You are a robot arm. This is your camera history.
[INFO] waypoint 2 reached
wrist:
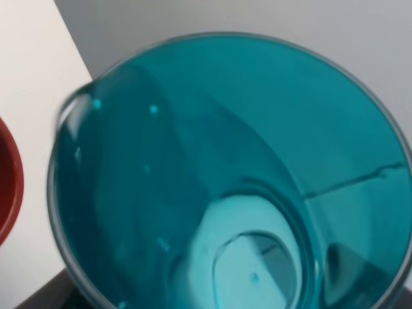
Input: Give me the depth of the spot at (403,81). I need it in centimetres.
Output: 37
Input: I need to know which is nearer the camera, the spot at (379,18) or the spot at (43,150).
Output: spot at (43,150)
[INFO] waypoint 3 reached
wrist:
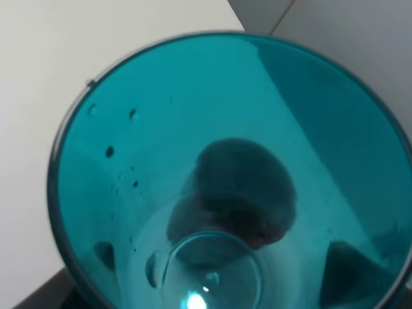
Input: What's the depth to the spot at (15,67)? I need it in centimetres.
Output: 33
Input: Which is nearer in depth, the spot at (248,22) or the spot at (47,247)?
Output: spot at (47,247)
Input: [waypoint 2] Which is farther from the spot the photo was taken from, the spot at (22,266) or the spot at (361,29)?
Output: spot at (361,29)
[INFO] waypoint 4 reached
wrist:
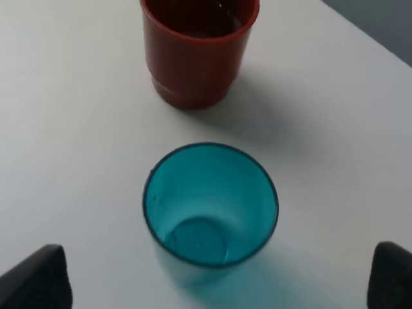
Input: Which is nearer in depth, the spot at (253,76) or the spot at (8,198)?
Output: spot at (8,198)
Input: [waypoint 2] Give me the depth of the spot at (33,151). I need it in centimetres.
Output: 27
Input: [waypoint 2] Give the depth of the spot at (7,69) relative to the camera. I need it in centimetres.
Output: 27
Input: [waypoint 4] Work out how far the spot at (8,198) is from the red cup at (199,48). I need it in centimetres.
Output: 18
